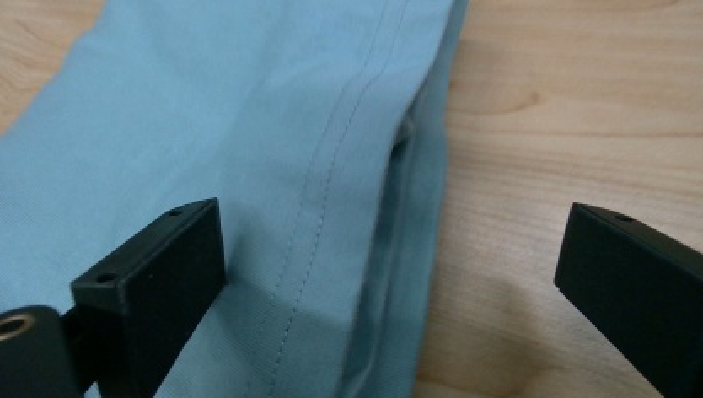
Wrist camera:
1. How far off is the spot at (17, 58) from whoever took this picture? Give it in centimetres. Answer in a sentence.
Relative to the camera, the spot at (17, 58) sits at a depth of 21.7 cm.
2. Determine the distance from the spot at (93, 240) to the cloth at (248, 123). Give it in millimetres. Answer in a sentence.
Measured point to point, the spot at (93, 240) and the cloth at (248, 123) are 57 mm apart.
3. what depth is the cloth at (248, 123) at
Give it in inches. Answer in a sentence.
The cloth at (248, 123) has a depth from the camera of 4.8 in.
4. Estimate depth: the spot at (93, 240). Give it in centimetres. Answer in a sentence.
Looking through the camera, the spot at (93, 240) is about 10.3 cm away.
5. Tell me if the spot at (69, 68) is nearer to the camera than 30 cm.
yes
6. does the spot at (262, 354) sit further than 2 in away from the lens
yes
